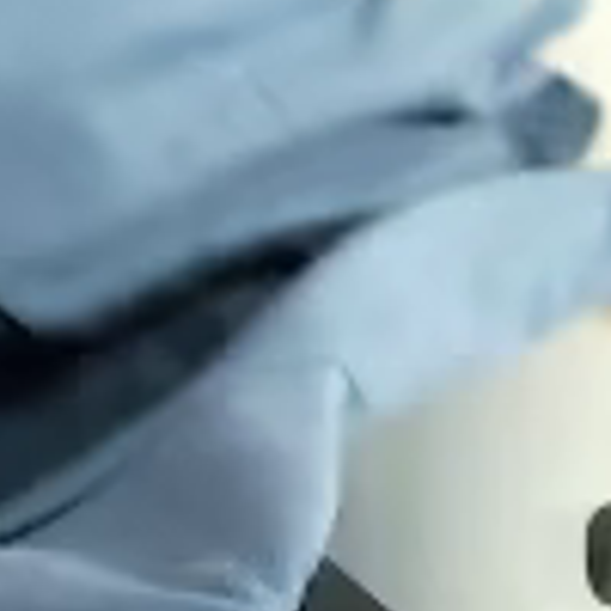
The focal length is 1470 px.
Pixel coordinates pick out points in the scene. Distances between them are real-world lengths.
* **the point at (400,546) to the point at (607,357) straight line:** 29.4 cm
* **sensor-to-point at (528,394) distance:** 78.9 cm
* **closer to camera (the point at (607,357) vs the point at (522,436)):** The point at (522,436)
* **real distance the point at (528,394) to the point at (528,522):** 7.0 cm
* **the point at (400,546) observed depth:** 65.8 cm
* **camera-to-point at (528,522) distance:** 79.4 cm
